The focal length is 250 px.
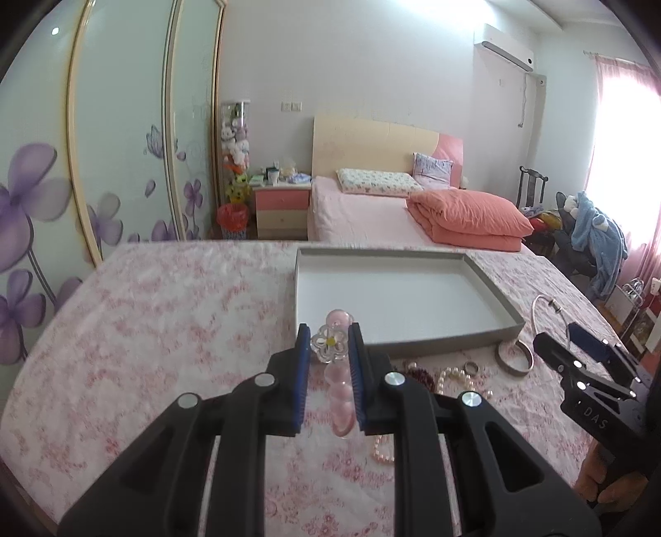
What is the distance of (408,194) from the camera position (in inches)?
73.25

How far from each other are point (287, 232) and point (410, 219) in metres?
1.043

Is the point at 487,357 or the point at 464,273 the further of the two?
the point at 464,273

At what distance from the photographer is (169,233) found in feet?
4.404

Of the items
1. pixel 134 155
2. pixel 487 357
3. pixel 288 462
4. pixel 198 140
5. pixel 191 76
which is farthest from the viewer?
pixel 198 140

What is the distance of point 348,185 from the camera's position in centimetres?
180.8

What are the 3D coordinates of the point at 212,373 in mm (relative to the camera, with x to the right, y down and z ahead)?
(-129, 115, 241)

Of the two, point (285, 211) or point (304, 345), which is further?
point (285, 211)

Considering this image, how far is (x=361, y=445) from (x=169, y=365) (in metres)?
0.225

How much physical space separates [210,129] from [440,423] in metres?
2.375

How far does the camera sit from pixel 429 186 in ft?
6.581

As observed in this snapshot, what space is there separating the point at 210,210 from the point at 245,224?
1.301 ft

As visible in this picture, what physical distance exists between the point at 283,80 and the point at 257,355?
89.52 inches

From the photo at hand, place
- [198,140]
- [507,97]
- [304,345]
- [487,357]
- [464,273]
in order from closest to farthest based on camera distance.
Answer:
[304,345], [487,357], [464,273], [198,140], [507,97]

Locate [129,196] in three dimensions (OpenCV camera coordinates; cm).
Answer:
(-95.3, -34.9, 88.9)

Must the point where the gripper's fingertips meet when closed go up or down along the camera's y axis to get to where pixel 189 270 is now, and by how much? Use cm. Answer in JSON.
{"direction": "up", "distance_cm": 3.2}

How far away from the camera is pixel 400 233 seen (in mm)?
1337

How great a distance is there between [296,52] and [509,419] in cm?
251.8

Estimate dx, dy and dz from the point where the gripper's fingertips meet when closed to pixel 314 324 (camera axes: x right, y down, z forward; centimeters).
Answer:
(-1.9, 3.5, 18.9)

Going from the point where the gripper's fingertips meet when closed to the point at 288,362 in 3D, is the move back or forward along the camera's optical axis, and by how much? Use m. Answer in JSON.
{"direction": "back", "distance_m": 0.045}

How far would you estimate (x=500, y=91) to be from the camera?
5.922 ft

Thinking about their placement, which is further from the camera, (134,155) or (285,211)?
(285,211)

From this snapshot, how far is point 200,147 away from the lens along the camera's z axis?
1.632 metres

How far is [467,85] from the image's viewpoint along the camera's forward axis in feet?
5.894

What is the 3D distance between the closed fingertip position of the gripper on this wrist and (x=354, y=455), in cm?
14.2

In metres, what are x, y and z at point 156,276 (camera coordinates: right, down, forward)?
(-0.308, 0.013, 0.377)

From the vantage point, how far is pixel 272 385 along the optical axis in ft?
0.236
